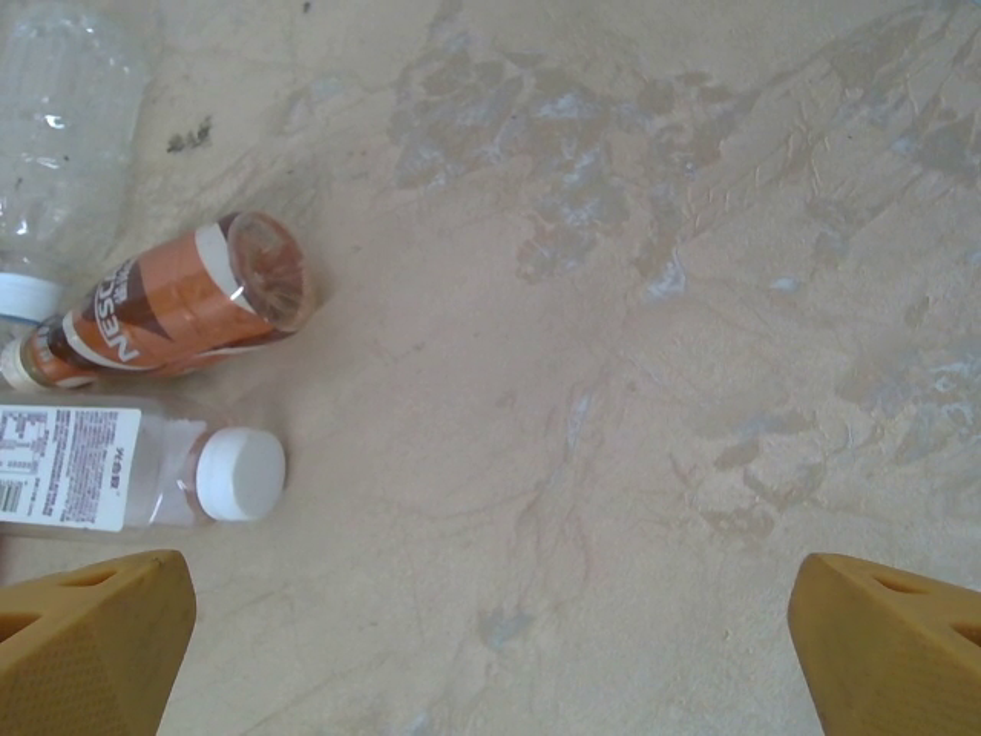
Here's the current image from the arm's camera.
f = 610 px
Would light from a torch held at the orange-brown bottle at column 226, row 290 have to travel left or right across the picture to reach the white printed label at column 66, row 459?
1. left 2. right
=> 1
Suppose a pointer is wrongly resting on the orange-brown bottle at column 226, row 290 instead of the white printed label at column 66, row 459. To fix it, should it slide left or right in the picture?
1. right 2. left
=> 2
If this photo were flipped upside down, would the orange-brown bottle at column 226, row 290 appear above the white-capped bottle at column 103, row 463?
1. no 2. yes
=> 1
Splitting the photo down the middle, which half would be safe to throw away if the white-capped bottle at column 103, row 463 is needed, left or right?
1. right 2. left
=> 1
